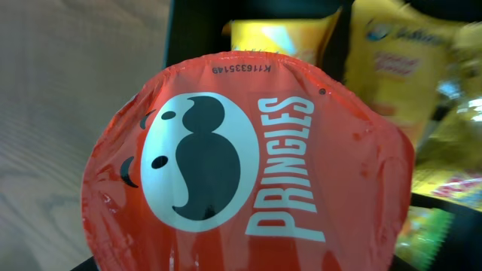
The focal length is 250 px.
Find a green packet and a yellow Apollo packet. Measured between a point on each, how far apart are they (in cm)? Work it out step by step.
Green packet: pixel (425, 228), depth ≈ 14.6 cm
Yellow Apollo packet: pixel (295, 38), depth ≈ 14.7 cm
Gap across the image ≈ 13.9 cm
Depth gap = 14.7 − 14.6 = 0.1 cm
Total distance = √(gap across the image² + depth gap²) = √(13.9² + 0.1²) = 13.9 cm
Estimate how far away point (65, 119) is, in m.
0.246
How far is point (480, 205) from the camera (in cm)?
13.5
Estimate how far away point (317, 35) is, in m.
0.145
